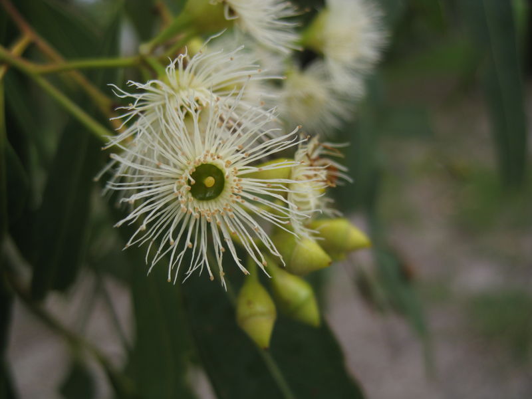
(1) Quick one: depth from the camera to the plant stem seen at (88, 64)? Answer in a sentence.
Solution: Relative to the camera, the plant stem seen at (88, 64) sits at a depth of 13.2 centimetres.
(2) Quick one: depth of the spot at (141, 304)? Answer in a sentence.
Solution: Relative to the camera, the spot at (141, 304) sits at a depth of 15.6 centimetres.
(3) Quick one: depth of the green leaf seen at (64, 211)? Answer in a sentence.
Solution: Relative to the camera, the green leaf seen at (64, 211) sits at a depth of 15.3 centimetres.
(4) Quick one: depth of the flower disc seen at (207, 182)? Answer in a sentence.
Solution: Relative to the camera, the flower disc seen at (207, 182) sits at a depth of 11.8 centimetres.
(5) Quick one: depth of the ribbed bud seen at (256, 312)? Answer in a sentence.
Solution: Relative to the camera, the ribbed bud seen at (256, 312) sits at a depth of 11.9 centimetres.
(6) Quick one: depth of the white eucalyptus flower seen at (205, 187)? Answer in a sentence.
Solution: Relative to the camera, the white eucalyptus flower seen at (205, 187) sits at a depth of 12.0 centimetres.
